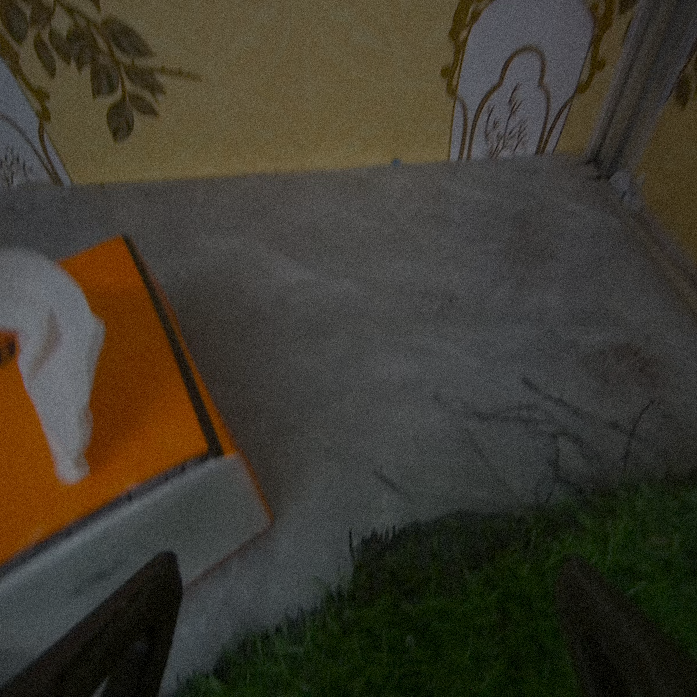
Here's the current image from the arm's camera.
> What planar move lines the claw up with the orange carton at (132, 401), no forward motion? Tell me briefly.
About 88 mm to the left and 5 mm up.
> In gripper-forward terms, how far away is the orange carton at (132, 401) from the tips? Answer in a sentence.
I'd say 61 mm.
